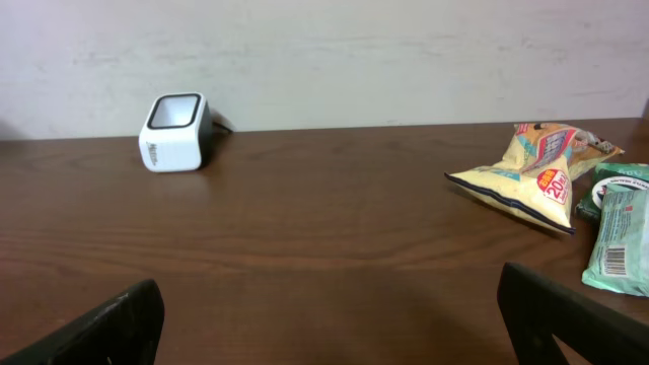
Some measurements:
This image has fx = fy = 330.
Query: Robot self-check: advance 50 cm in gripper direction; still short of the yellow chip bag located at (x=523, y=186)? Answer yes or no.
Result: No.
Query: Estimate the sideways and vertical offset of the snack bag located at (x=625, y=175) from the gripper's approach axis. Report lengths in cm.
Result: Right by 32.6 cm, down by 7.0 cm.
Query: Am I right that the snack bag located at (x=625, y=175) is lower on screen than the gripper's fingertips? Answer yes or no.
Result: No.
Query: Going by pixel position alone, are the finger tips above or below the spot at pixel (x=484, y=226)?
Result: Below.
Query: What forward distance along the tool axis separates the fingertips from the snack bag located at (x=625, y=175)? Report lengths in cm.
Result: 25.3 cm.
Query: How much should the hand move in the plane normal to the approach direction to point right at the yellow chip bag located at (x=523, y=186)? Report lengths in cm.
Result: Right by 20.8 cm, down by 7.4 cm.
